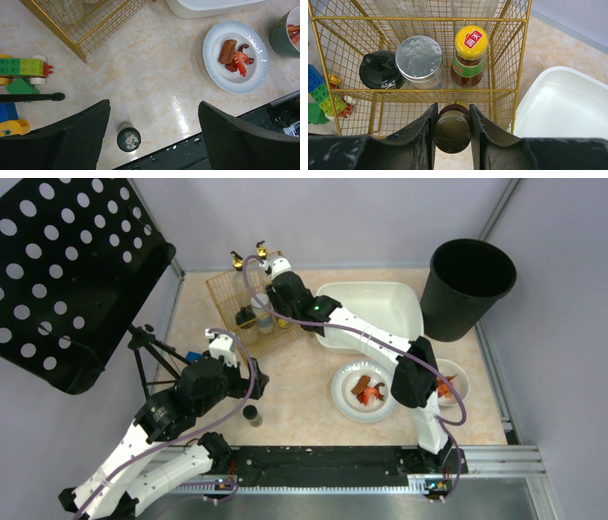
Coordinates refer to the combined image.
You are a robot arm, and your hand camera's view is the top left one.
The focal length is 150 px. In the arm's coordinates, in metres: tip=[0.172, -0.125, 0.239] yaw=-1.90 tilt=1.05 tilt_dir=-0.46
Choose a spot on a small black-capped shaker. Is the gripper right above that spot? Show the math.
Small black-capped shaker: pixel (129, 136)
Where the gripper would land: (131, 108)
Gap right in the image ≈ -0.012 m
Gap up in the image ≈ -0.048 m
Image right, in the arm's axes = (cos(yaw), sin(yaw)) = (cos(-1.90), sin(-1.90)) = (-0.323, -0.946)
Image up, in the arm's axes = (-sin(yaw), cos(yaw)) = (0.946, -0.323)
Move = gap right × image right + gap up × image up = -0.012 × (-0.323, -0.946) + (-0.048) × (0.946, -0.323) = (-0.042, 0.027) m
Target = tip + move = (0.172, -0.125) + (-0.042, 0.027) = (0.130, -0.098) m
Distance to move = √((-0.042)² + 0.027²) = 0.050 m
Lined up (within 0.02 m)? 0.050 ≥ 0.02, so no
